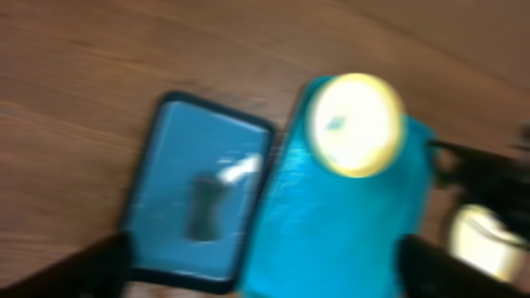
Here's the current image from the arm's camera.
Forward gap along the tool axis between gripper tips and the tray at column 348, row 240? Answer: ~0.296 m
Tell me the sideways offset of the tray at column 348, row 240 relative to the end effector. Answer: right 0.149 m
